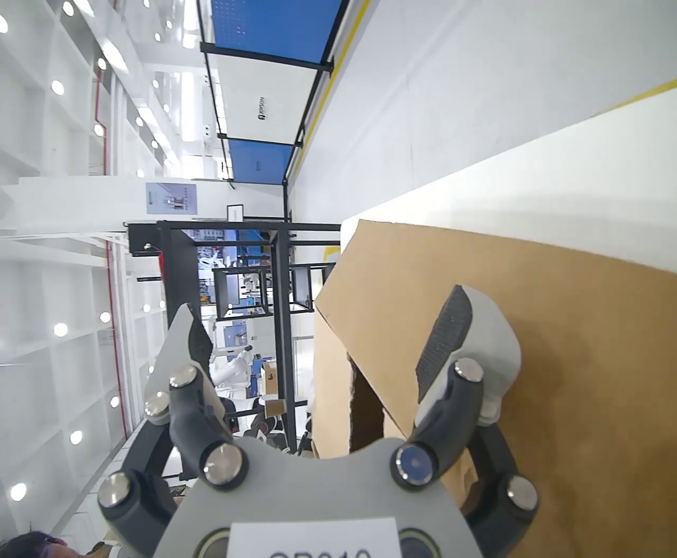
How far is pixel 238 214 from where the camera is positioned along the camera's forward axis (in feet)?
8.99

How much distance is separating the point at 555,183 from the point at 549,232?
1.53 inches

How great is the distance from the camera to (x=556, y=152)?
191 millimetres

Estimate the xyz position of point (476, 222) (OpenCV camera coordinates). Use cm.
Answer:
(15.7, -5.6, 27.6)

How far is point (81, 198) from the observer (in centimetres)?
281.2

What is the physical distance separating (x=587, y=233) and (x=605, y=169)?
1.77 inches

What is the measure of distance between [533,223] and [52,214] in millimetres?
4333

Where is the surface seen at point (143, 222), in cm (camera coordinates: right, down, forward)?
(-219.9, -61.2, 295.2)

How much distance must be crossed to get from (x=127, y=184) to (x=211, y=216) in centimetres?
100.0

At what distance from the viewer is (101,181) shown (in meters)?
2.81

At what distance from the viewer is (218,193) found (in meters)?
2.98

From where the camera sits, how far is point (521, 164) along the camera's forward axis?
221 mm

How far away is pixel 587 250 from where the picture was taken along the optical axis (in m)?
0.17

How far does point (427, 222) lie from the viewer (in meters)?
0.36

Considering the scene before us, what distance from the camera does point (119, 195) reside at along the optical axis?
2.86 metres

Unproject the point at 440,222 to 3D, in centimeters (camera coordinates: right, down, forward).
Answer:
(14.2, -6.7, 33.5)
